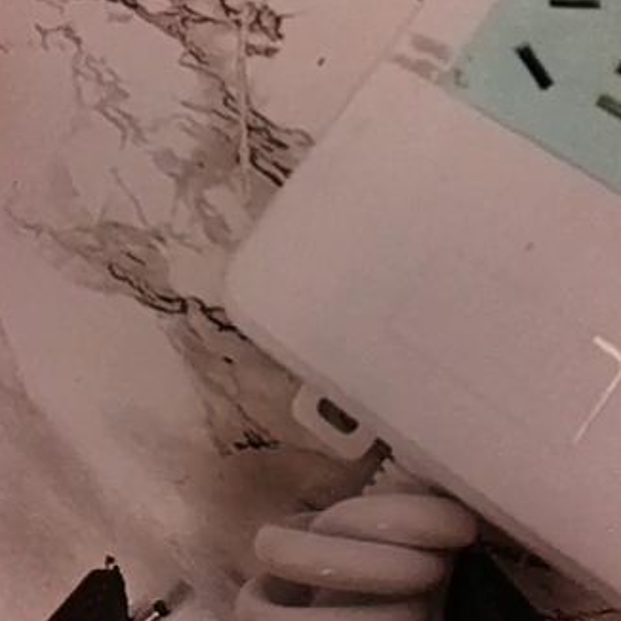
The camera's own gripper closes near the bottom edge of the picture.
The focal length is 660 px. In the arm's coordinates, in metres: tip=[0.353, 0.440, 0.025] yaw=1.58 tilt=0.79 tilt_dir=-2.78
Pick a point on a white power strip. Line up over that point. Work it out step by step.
White power strip: pixel (580, 334)
Spot straight below the gripper: (277, 600)
Error right in the picture ≈ 0.045 m
Error up in the picture ≈ 0.037 m
Picture right, in the arm's axes = (cos(yaw), sin(yaw)) = (cos(1.58), sin(1.58)) = (-0.009, 1.000)
Picture up, in the arm's axes = (-sin(yaw), cos(yaw)) = (-1.000, -0.009)
Move = error right × picture right + error up × picture up = 0.045 × (-0.009, 1.000) + 0.037 × (-1.000, -0.009) = (-0.037, 0.045) m
New position = tip + move = (0.353, 0.440) + (-0.037, 0.045) = (0.316, 0.485) m
Length of the move = √((-0.037)² + 0.045²) = 0.058 m
Already lined up (within 0.02 m)? 0.058 ≥ 0.02, so no
